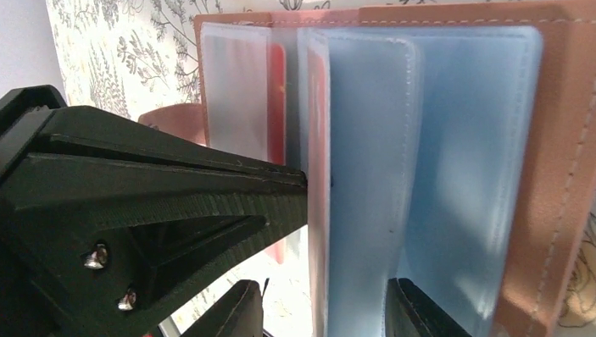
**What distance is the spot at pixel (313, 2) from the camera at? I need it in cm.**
11.3

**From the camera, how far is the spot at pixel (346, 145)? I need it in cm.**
8.6

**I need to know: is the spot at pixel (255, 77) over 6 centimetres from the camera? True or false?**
True

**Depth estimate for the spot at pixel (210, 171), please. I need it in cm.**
11.0

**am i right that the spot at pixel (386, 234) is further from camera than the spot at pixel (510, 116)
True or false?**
True

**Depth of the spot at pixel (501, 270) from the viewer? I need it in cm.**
7.6

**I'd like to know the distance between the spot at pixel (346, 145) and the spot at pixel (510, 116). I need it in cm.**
3.5

